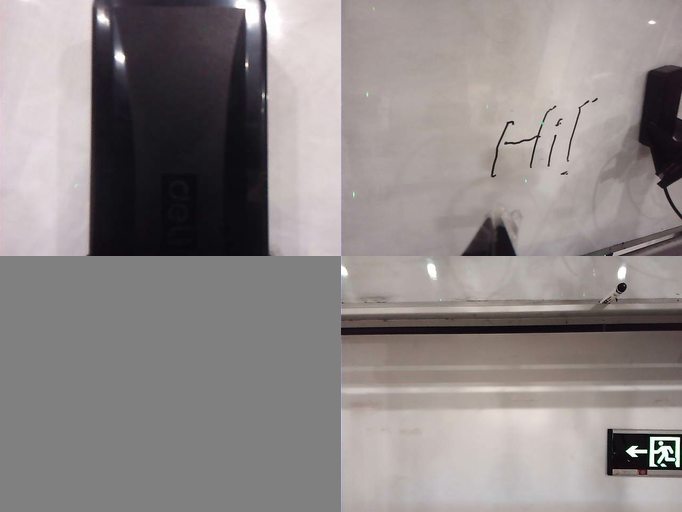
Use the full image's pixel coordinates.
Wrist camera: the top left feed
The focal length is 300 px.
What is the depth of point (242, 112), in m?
0.08
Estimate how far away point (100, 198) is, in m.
0.08
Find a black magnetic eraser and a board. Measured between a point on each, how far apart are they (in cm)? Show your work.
Black magnetic eraser: at (178, 115), depth ≈ 8.1 cm
Board: at (180, 128), depth ≈ 8.1 cm
Gap in the image plane ≈ 0.4 cm
Depth gap = 8.1 - 8.1 = 0.0 cm
Distance = sqrt(gap in the image plane^2 + depth gap^2) = sqrt(0.4^2 + 0.0^2) = 0.4 cm
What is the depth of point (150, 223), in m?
0.08
